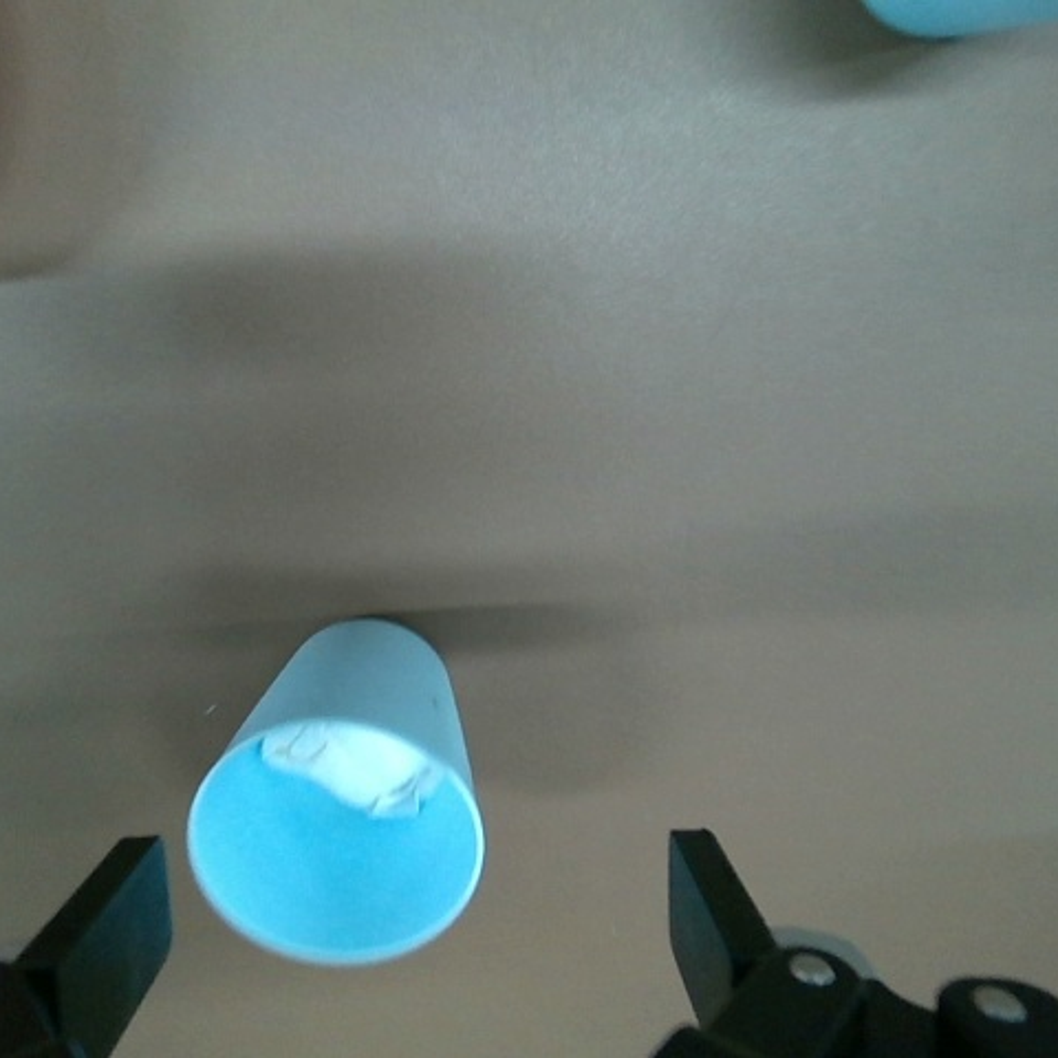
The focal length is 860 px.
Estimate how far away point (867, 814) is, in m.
0.32
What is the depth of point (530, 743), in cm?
30.5
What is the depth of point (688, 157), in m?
0.24
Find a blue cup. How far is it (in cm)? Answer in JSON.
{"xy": [342, 827], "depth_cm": 27.8}
